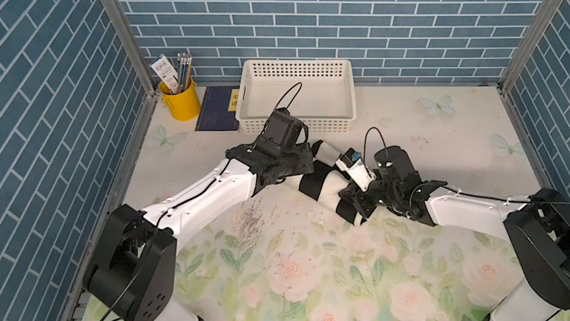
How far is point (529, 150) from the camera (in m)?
1.140
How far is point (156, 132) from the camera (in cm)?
111.4
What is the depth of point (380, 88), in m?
1.257
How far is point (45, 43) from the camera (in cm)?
78.4
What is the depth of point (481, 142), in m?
1.099
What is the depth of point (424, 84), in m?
1.271
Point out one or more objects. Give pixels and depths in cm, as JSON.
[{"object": "white paper tag in cup", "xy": [163, 67], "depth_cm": 105.4}, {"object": "dark blue notebook", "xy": [214, 114], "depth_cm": 113.8}, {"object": "pens in cup", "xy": [185, 60], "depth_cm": 104.7}, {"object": "yellow pen cup", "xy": [184, 104], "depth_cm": 107.9}]
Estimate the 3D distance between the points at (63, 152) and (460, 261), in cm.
93.8
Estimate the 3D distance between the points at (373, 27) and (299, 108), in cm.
33.1
